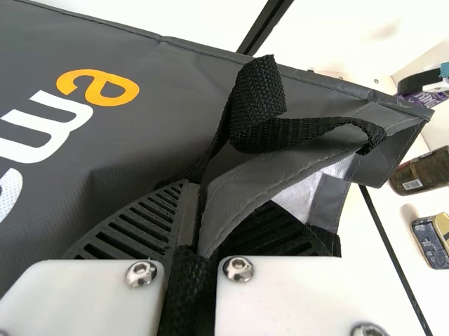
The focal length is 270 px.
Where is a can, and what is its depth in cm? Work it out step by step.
Position in the image: (429, 230)
Edge pixels: (430, 216), (430, 266)
Span in pixels = 266 − 216 = 50 px
Physical span ≈ 9.3 cm
Depth = focal length × physical span / span in pixels = 270 × 9.3 / 50 = 50.2 cm
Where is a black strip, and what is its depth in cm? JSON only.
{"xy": [267, 20], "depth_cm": 39.7}
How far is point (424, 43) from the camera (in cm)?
60.6
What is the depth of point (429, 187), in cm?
48.6
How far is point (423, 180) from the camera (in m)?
0.486
